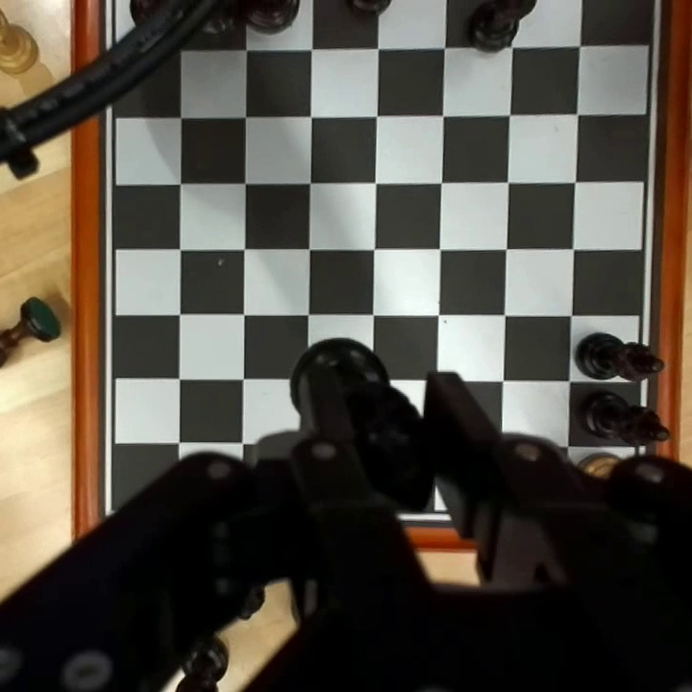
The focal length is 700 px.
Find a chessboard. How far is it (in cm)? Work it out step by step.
Location: (380, 185)
Endpoints: (75, 266), (679, 263)
Span in pixels = √((679 − 75)² + (266 − 263)²) = 604 px
Physical span ≈ 36.5 cm
Distance from the camera = focal length × physical span / span in pixels = 700 × 36.5 / 604 = 42.3 cm
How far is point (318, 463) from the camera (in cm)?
12.2
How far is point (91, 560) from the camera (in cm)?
9.6
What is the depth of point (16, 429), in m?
0.460
